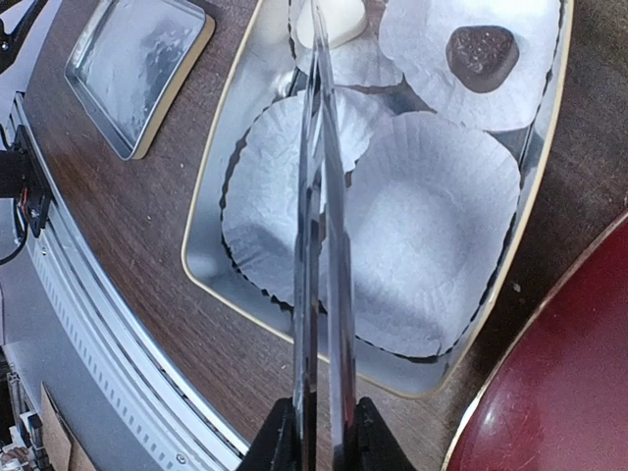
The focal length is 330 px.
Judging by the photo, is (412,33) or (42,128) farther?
(42,128)

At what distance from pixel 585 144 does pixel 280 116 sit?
14.1 cm

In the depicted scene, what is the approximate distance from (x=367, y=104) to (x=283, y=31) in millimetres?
52

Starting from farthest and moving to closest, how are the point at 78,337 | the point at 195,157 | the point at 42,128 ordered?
1. the point at 42,128
2. the point at 78,337
3. the point at 195,157

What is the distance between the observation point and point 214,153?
0.429 feet

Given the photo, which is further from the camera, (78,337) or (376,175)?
(78,337)

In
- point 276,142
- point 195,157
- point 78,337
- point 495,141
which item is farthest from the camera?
point 78,337

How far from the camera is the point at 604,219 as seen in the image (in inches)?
4.21

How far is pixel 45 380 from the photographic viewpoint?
353mm

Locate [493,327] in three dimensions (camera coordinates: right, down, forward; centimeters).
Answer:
(7.8, 4.2, 13.1)

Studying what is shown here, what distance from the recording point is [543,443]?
0.116 meters

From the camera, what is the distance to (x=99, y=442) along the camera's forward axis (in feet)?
0.954

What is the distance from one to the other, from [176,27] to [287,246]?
0.599ft

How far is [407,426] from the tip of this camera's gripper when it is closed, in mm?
85

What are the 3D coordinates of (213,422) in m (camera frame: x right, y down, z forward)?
(-0.076, 0.136, 0.204)

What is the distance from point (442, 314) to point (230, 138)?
11.8 cm

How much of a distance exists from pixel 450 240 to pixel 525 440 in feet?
0.360

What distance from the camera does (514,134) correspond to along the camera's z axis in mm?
120

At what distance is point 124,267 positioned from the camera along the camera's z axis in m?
0.232

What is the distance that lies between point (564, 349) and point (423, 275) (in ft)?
0.250

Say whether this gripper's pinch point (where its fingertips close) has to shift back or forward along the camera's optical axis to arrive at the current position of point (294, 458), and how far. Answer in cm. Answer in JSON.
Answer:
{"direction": "back", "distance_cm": 2.6}

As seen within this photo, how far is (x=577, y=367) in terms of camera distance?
11.0 cm

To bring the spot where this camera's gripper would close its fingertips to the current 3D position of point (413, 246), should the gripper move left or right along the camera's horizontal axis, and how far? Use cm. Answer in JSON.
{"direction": "right", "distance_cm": 3.9}

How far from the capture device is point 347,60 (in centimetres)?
14.2

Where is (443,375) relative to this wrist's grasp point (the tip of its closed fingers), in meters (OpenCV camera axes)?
(0.038, -0.009, 0.003)

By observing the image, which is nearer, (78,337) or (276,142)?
(276,142)

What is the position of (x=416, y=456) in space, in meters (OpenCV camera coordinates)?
(0.053, 0.121, 0.147)
